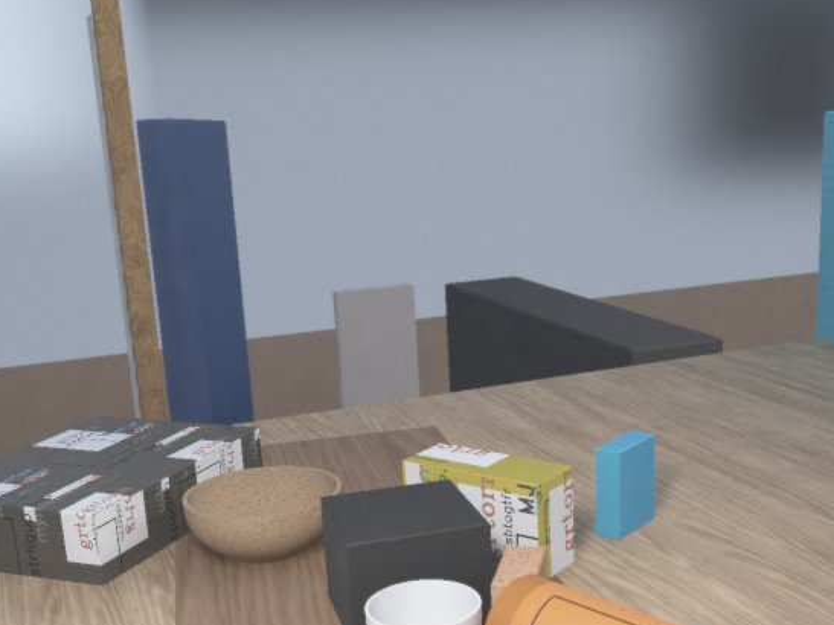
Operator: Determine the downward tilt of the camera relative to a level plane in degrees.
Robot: ~11°
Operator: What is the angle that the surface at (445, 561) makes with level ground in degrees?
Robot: ~90°
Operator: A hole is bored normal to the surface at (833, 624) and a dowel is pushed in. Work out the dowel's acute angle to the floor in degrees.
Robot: ~90°
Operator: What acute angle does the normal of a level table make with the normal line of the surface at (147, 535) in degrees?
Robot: ~90°
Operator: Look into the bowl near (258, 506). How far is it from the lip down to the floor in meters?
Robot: ~0.033 m
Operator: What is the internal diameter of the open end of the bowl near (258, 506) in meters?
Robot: ~0.093 m
